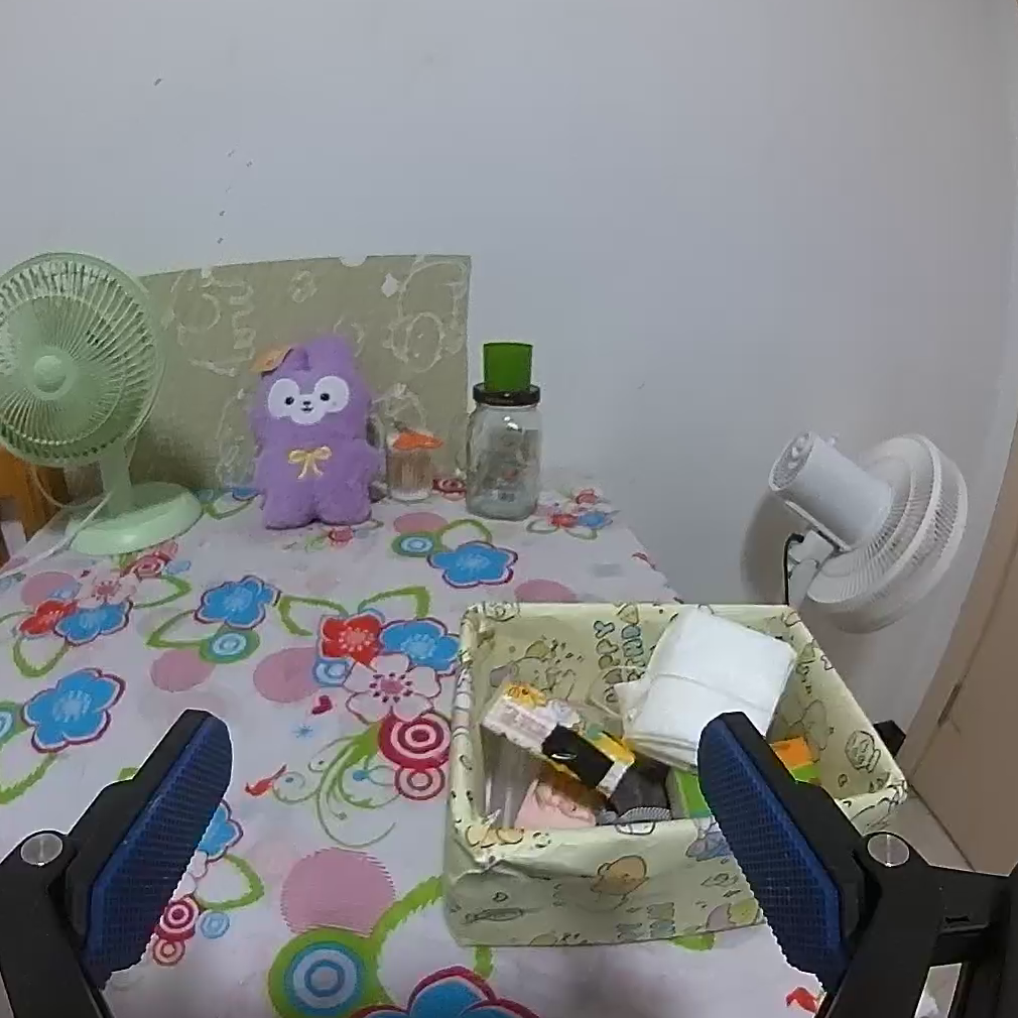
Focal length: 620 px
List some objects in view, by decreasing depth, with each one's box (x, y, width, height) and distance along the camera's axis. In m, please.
- small orange-lidded jar: [386, 429, 56, 73]; 0.700 m
- white electric fan: [769, 431, 199, 201]; 0.667 m
- glass jar: [466, 384, 75, 136]; 0.663 m
- purple plush toy: [251, 335, 131, 194]; 0.644 m
- white folded cloth: [615, 609, 180, 161]; 0.283 m
- yellow fabric storage box: [443, 604, 465, 343]; 0.211 m

